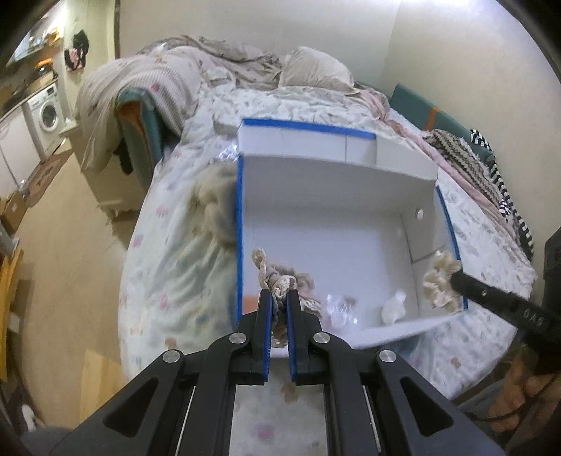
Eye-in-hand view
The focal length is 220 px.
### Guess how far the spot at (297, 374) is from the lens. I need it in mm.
64 mm

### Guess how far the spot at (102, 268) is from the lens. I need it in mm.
777 mm

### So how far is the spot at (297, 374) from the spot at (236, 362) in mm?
23 mm

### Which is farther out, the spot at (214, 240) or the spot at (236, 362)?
the spot at (214, 240)

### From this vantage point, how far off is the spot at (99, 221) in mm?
903 mm

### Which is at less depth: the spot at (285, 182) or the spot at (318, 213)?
the spot at (285, 182)

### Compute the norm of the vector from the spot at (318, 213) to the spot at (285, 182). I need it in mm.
100 mm

